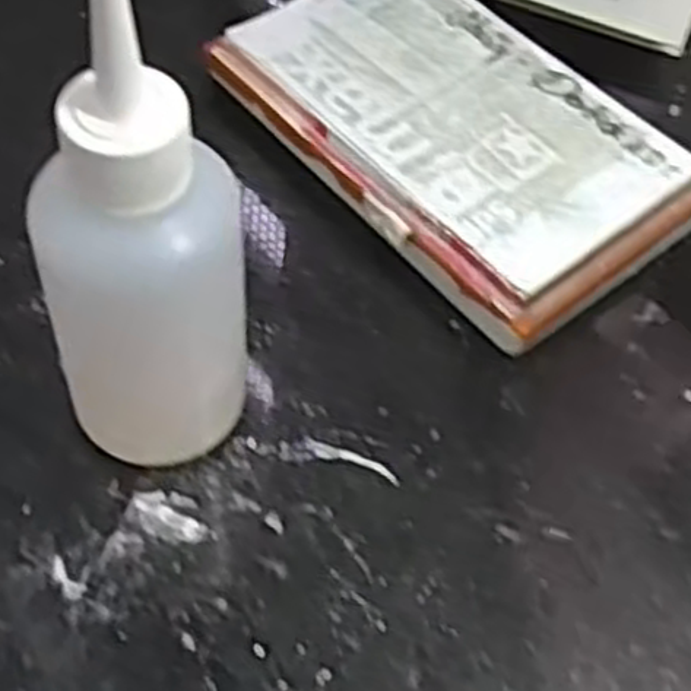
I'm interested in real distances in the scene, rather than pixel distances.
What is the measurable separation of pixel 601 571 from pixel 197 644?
0.339 feet

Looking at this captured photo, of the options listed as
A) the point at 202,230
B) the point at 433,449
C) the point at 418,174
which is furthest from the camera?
the point at 418,174

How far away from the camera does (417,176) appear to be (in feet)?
1.09

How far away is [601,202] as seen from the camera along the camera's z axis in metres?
0.33

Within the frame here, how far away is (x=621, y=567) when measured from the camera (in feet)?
0.94

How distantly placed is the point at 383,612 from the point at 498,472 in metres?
0.05

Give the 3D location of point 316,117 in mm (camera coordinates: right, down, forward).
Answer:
(-9, -74, 345)

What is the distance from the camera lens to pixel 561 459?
0.30 metres

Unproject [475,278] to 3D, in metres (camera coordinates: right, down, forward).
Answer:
(0.038, -0.020, 0.317)

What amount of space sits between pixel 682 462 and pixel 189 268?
151mm

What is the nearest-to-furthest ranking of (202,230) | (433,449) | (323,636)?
(202,230) < (323,636) < (433,449)

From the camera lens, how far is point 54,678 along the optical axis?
26.2 centimetres

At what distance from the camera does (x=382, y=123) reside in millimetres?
343

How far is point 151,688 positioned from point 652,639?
12.3 centimetres

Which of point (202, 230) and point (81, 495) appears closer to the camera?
point (202, 230)

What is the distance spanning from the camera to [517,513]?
29.3 cm

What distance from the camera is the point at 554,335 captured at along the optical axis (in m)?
0.33

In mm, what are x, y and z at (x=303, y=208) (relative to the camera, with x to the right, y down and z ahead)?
(-14, -45, 347)

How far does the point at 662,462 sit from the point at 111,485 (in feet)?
0.49

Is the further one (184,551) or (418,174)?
(418,174)

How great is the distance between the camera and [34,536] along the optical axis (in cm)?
28.2

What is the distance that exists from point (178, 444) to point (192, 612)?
41mm
